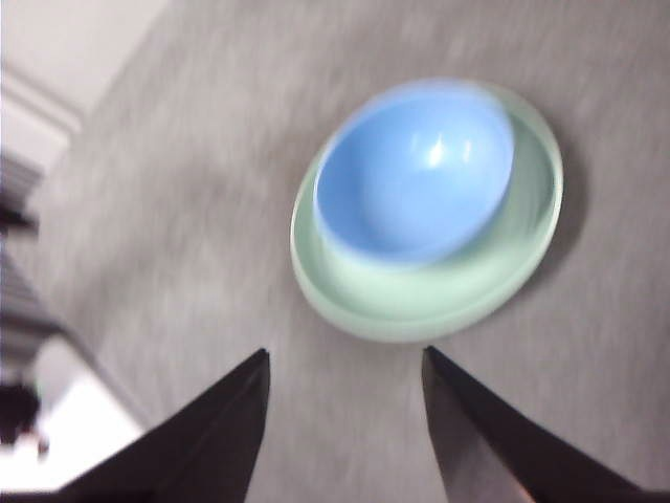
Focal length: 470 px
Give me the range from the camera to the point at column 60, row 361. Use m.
Along the camera's viewing axis, the point at column 60, row 361 is 0.500 m out.
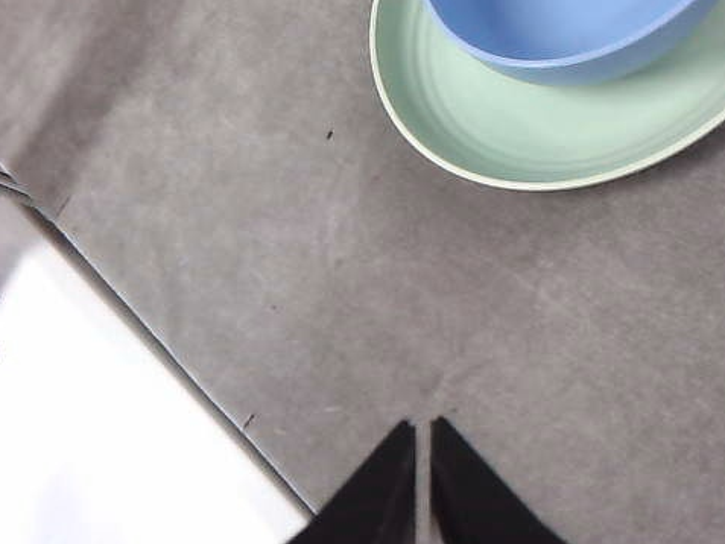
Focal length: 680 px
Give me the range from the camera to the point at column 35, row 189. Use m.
Along the camera's viewing axis, the point at column 35, row 189 is 0.503 m out.
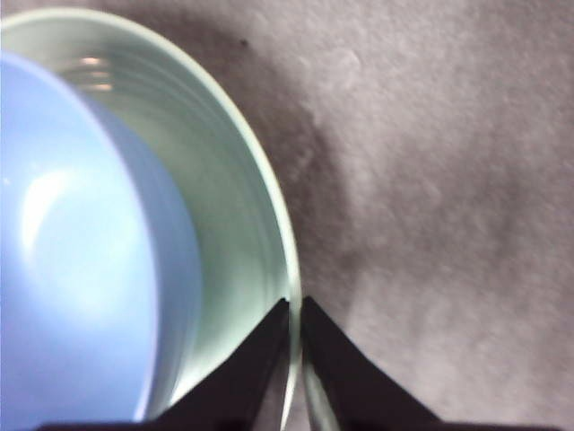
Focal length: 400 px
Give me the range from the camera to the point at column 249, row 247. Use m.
Along the camera's viewing axis, the point at column 249, row 247 is 0.142 m out.
